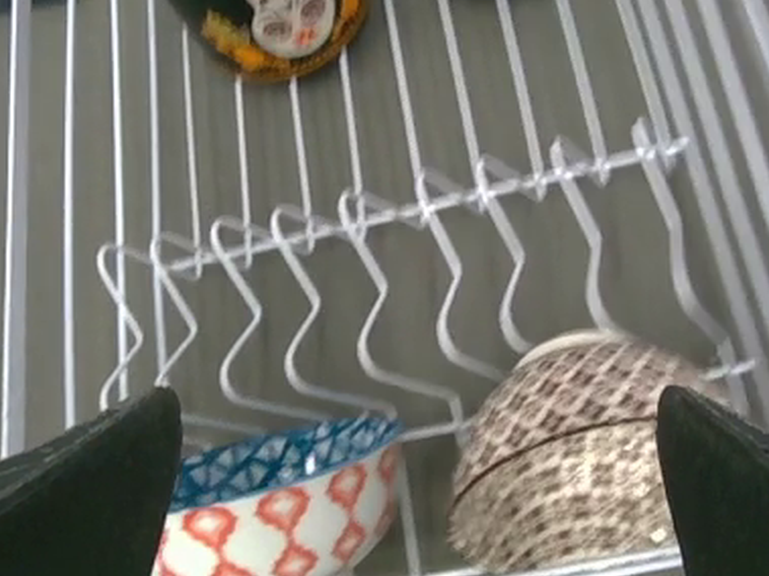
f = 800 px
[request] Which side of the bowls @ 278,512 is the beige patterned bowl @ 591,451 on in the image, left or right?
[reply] right
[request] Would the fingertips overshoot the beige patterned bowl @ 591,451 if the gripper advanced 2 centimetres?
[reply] No
